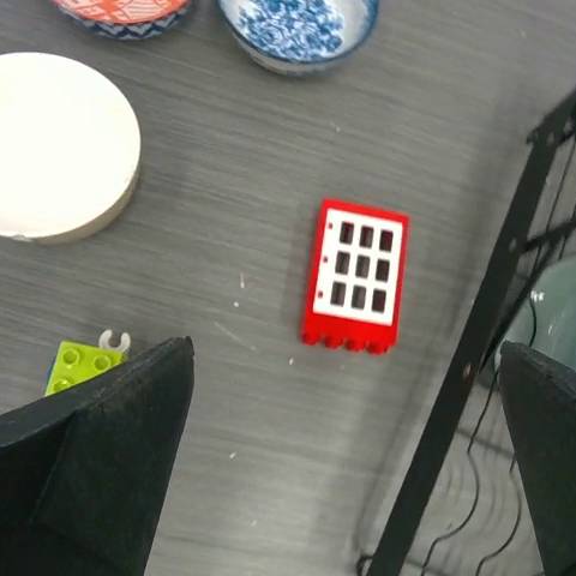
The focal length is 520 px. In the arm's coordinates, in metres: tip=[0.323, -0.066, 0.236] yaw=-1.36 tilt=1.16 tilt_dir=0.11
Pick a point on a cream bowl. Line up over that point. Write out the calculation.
Cream bowl: pixel (27, 141)
Spot straight below the gripper: (274, 403)
Offset right in the picture ~ -0.171 m
Offset up in the picture ~ 0.164 m
Picture right, in the arm's axes = (cos(yaw), sin(yaw)) = (cos(-1.36), sin(-1.36)) = (0.209, -0.978)
Picture up, in the arm's axes = (-sin(yaw), cos(yaw)) = (0.978, 0.209)
Move = offset right * picture right + offset up * picture up = -0.171 * (0.209, -0.978) + 0.164 * (0.978, 0.209) = (0.125, 0.202) m
New position = tip + move = (0.323, -0.066) + (0.125, 0.202) = (0.448, 0.136) m
Distance to move = sqrt(0.125**2 + 0.202**2) = 0.238 m
Lined up before the move (within 0.02 m)? 0.238 >= 0.02, so no
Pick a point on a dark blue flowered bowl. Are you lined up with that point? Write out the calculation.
Dark blue flowered bowl: pixel (299, 35)
Spot straight below the gripper: (274, 403)
Offset right in the picture ~ 0.005 m
Offset up in the picture ~ 0.282 m
Picture right, in the arm's axes = (cos(yaw), sin(yaw)) = (cos(-1.36), sin(-1.36)) = (0.209, -0.978)
Picture up, in the arm's axes = (-sin(yaw), cos(yaw)) = (0.978, 0.209)
Move = offset right * picture right + offset up * picture up = 0.005 * (0.209, -0.978) + 0.282 * (0.978, 0.209) = (0.277, 0.054) m
New position = tip + move = (0.323, -0.066) + (0.277, 0.054) = (0.600, -0.012) m
Distance to move = sqrt(0.277**2 + 0.054**2) = 0.282 m
Lined up (within 0.02 m)? 0.282 >= 0.02, so no
